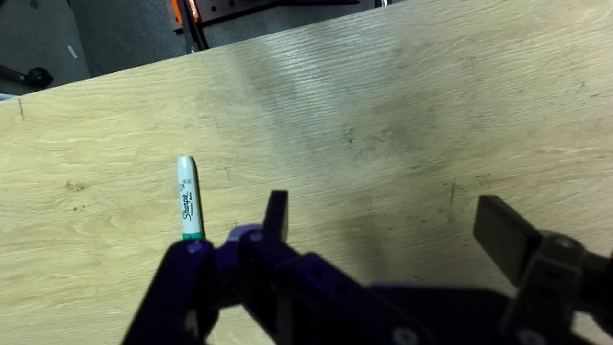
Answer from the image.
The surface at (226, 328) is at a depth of 17 inches.
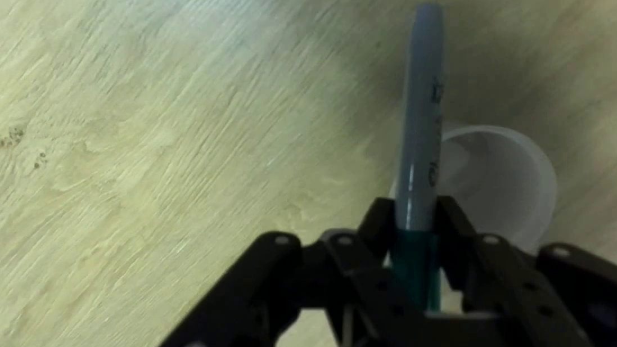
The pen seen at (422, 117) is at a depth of 6 inches.
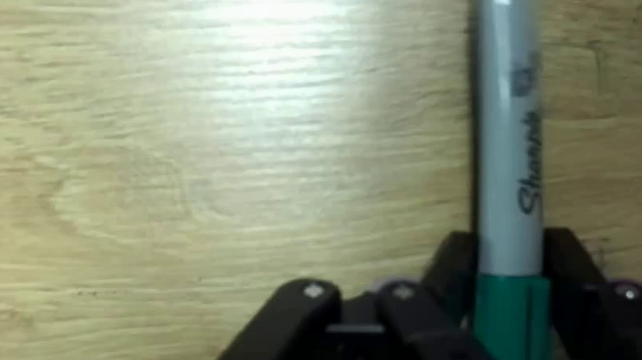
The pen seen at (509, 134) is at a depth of 6 inches.
